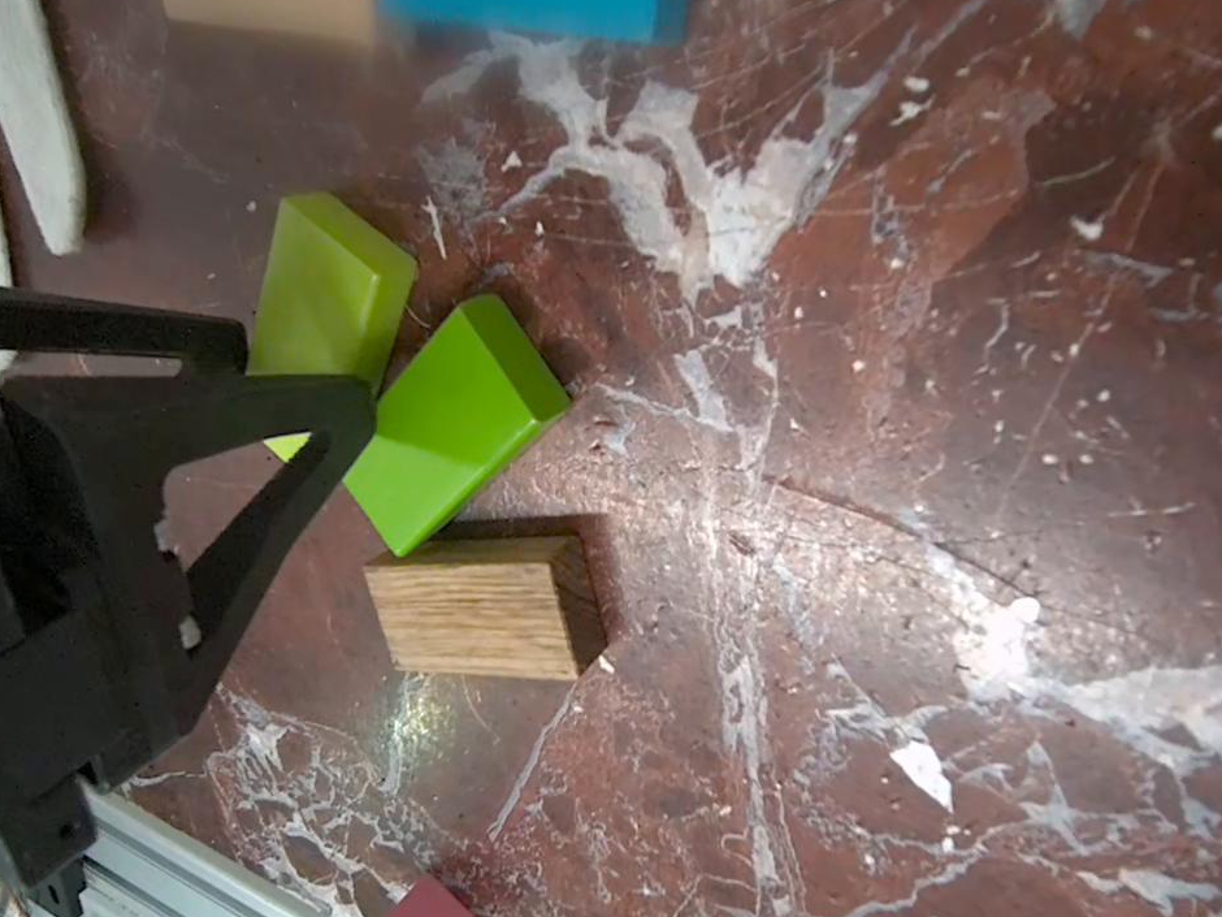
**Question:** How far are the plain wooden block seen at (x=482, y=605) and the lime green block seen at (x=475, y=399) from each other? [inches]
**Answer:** around 1.9 inches

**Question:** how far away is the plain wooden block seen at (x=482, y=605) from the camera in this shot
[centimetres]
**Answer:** around 21.1 centimetres

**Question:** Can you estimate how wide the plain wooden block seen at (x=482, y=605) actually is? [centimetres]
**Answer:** around 3.2 centimetres

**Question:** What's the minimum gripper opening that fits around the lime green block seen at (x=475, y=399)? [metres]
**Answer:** around 0.030 metres

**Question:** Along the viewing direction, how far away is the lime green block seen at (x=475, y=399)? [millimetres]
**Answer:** around 191 millimetres

